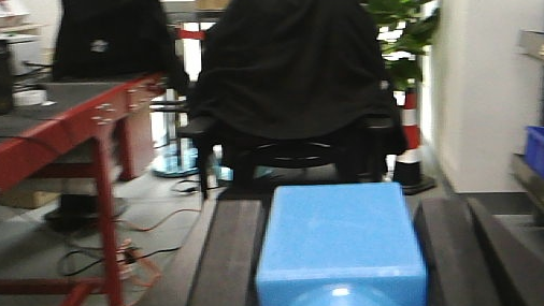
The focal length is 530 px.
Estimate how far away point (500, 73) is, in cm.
222.2
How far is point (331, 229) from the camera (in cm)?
9.5
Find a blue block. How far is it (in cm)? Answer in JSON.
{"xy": [342, 277], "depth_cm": 8.4}
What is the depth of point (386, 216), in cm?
9.9
